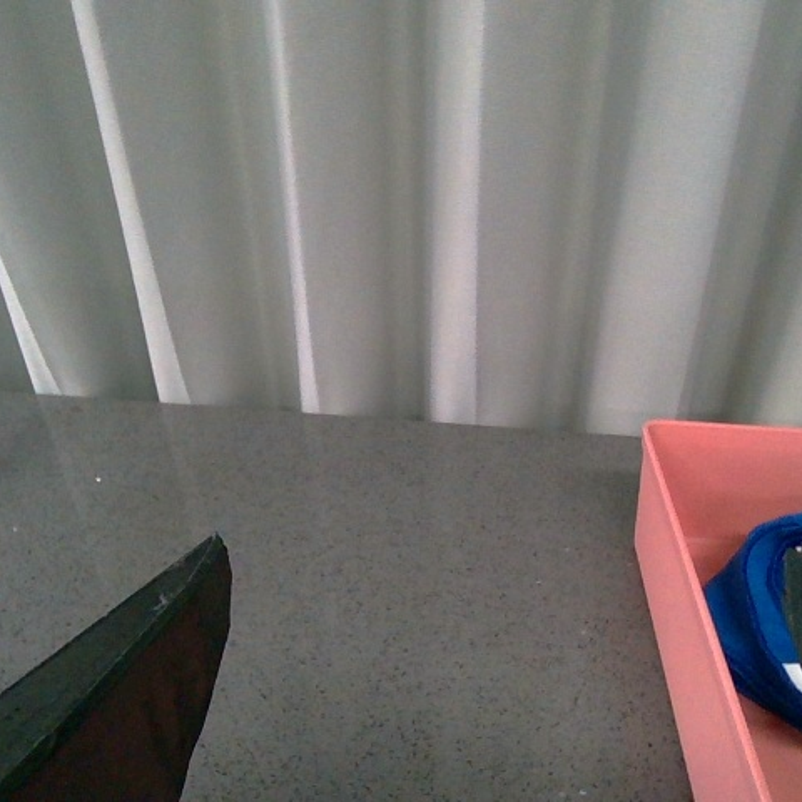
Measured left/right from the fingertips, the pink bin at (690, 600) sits 124 mm to the right.
